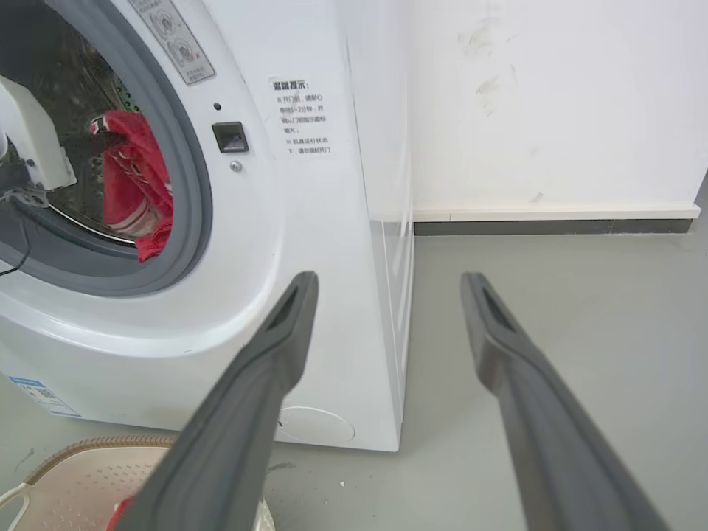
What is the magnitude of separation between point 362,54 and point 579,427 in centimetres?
25.8

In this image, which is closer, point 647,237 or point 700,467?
point 700,467

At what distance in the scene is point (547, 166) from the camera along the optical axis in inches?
31.24

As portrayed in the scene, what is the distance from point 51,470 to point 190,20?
52.7cm

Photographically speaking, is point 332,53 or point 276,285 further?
point 276,285

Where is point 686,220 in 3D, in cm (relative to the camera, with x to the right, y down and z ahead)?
(80.1, -10.8, 80.2)

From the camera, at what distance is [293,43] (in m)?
0.210

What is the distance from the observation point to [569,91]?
2.280ft

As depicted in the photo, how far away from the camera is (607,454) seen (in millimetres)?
58

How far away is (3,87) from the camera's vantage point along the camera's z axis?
25.9 cm

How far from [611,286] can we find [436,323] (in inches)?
15.40

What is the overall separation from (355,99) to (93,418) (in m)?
0.688

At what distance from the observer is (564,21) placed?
2.060 ft

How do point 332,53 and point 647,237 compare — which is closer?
point 332,53

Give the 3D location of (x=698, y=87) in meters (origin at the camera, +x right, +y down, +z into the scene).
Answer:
(0.675, -0.351, 0.638)

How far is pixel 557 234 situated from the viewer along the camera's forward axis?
893 mm

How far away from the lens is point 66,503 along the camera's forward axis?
18.40 inches
